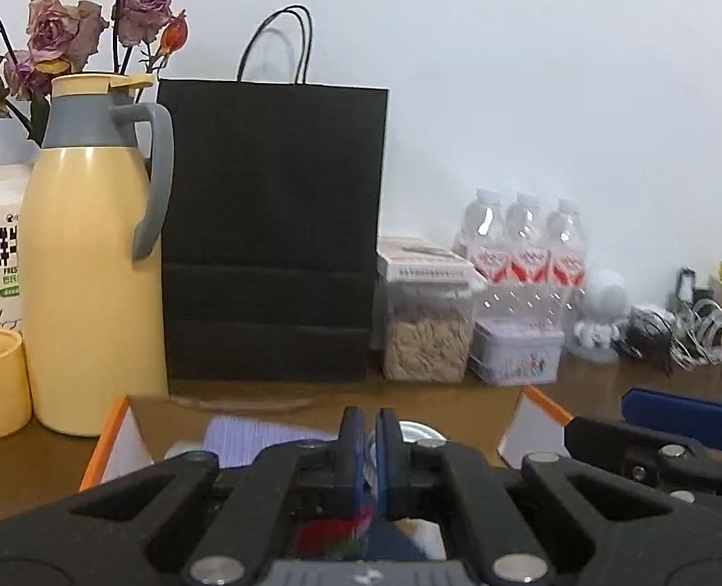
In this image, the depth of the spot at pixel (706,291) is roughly 28.5 in.
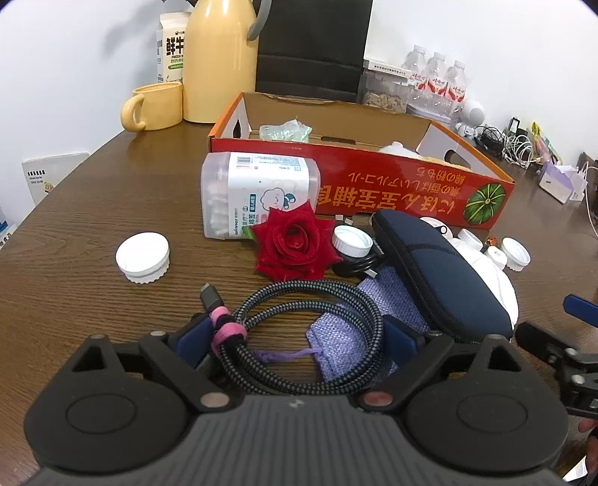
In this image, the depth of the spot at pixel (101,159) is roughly 12.9 in.
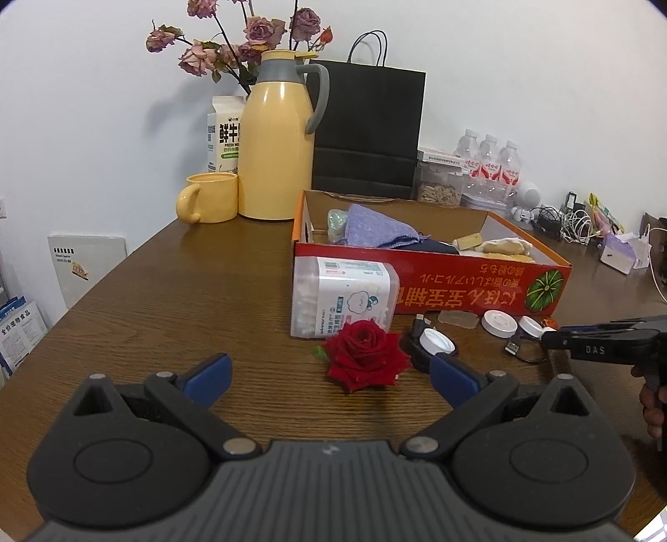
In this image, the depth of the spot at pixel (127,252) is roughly 33.2 in.
